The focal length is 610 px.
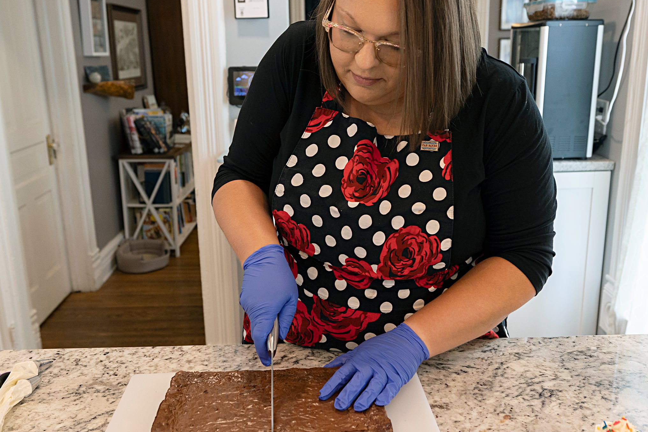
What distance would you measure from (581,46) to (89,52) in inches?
113

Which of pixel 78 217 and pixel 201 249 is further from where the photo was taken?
pixel 78 217

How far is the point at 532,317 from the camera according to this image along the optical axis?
2.53 meters

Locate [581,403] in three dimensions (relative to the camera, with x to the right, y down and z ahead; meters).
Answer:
(0.39, 0.28, 0.92)

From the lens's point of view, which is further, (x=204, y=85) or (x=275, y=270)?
(x=204, y=85)

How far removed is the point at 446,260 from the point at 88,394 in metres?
0.65

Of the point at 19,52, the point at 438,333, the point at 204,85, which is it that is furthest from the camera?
the point at 19,52

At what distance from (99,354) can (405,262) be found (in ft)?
1.89

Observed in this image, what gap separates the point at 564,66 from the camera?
2.43 metres

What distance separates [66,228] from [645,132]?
125 inches

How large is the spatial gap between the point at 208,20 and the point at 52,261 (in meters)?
2.02

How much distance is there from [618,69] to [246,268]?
2.02 metres

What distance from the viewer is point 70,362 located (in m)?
1.05

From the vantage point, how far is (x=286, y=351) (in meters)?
1.10

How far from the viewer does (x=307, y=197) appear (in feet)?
3.77

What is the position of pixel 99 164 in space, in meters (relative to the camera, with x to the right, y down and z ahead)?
(-1.50, -0.34, 4.05)

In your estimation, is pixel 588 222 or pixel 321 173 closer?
pixel 321 173

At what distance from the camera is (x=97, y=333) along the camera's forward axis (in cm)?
327

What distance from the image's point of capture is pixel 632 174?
7.53 feet

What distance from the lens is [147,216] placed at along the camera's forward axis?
4.44m

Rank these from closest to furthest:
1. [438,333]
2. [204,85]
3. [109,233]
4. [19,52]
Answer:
[438,333] < [204,85] < [19,52] < [109,233]

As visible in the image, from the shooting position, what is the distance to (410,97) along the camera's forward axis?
1015mm

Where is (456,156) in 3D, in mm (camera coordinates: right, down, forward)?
(240, -108, 1097)
